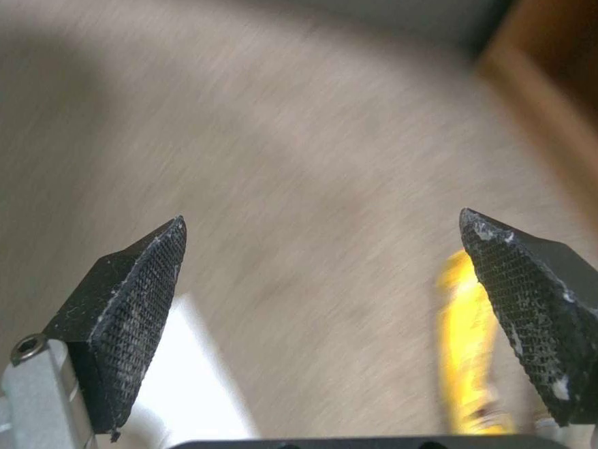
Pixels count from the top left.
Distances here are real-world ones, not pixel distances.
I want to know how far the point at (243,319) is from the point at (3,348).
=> 151 millimeters
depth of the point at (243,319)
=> 259 millimeters
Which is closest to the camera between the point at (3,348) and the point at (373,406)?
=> The point at (3,348)
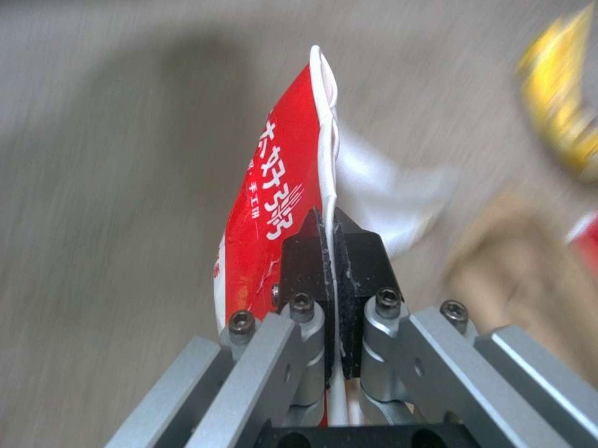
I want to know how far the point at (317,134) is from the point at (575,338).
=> 233 millimeters
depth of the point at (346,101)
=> 401 millimeters
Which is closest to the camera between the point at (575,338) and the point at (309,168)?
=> The point at (309,168)
